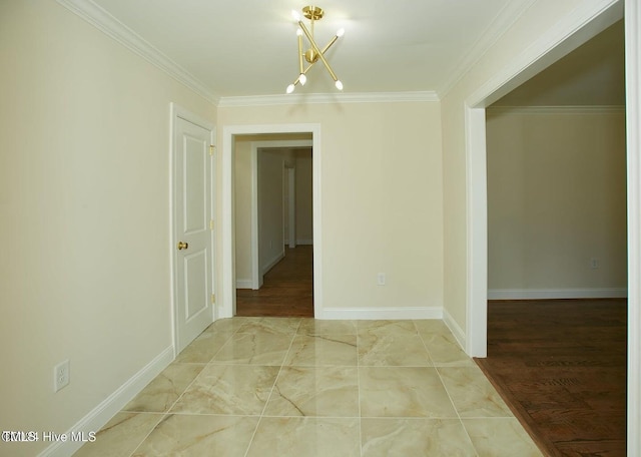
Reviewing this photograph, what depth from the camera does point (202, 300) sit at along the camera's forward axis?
3.23 metres

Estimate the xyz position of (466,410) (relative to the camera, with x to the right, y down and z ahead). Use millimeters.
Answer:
(875, 1091, 1956)

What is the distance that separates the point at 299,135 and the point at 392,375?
2.88 m

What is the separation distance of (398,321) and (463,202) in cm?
142

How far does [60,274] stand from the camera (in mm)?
1603

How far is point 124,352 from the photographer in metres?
2.07

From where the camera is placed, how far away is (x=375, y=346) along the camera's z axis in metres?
2.85

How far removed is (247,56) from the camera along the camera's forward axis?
97.7 inches

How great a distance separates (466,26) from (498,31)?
0.20 m

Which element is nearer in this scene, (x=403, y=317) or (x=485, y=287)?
(x=485, y=287)

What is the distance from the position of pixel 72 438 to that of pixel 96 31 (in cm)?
220

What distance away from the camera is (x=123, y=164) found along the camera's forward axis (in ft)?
6.76

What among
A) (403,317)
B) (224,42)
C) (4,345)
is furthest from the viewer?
(403,317)

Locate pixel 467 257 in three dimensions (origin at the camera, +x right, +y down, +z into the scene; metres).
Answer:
(1.21, 0.24, 2.70)

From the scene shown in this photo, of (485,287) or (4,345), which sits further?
(485,287)

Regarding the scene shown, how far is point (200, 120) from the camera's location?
10.1 feet

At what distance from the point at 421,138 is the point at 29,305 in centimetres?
330

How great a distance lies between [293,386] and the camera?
88.0 inches

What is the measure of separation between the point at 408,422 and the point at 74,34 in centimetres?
277

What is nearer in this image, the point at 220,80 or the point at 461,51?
the point at 461,51

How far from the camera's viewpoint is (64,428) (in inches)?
63.9

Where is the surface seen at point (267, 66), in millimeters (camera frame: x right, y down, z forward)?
(-428, -1317, 2652)

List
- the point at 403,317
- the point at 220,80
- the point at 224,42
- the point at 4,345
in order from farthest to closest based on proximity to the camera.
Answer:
the point at 403,317, the point at 220,80, the point at 224,42, the point at 4,345
